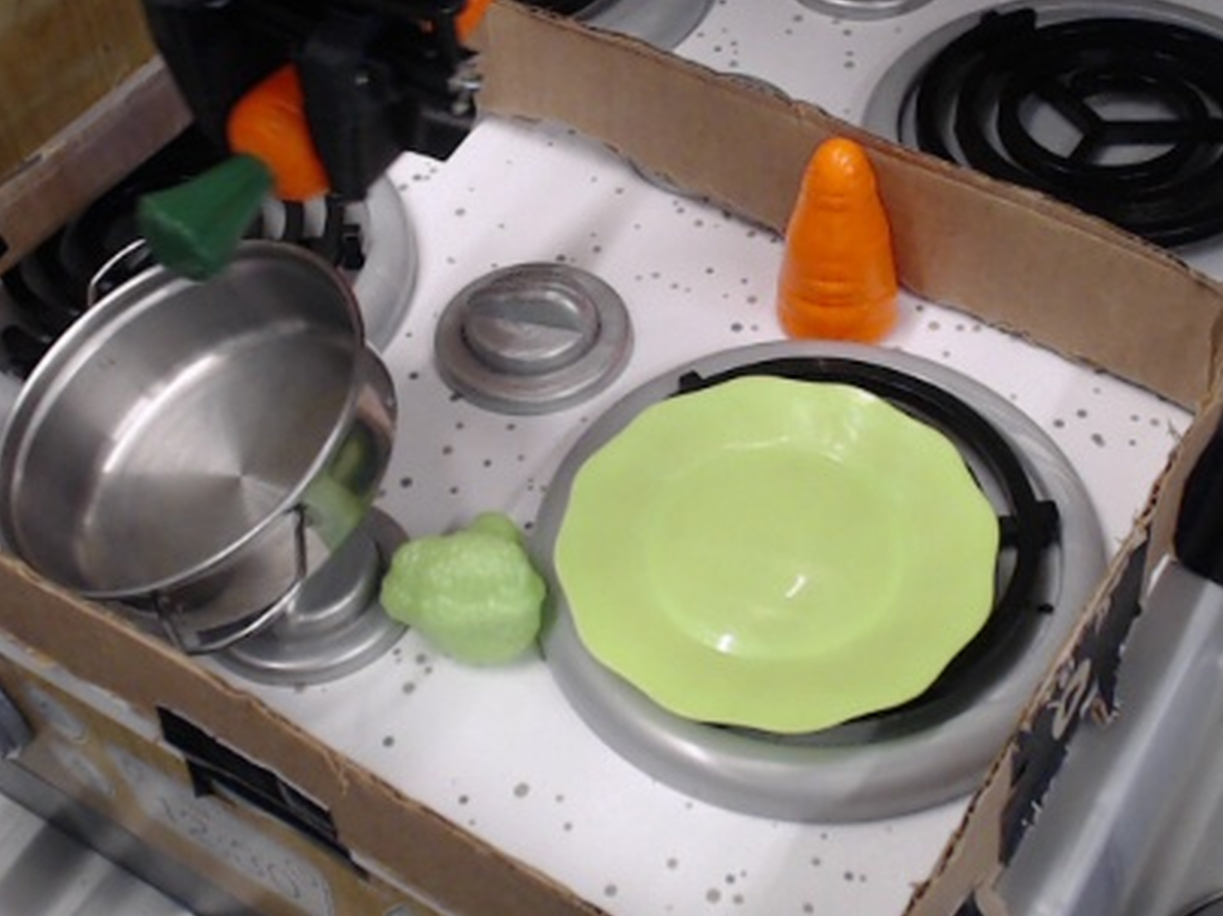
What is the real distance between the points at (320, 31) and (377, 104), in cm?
1.9
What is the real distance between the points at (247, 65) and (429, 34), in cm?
6.3
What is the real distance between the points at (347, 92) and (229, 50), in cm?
4.8
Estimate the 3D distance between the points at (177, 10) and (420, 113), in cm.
5.8
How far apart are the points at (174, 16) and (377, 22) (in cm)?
5.1
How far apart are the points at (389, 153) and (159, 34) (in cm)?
5.7
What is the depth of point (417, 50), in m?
0.381
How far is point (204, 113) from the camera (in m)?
0.425
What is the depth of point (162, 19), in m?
0.402
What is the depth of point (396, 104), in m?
0.415
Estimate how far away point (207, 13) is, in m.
0.406
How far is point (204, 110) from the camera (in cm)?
42.4
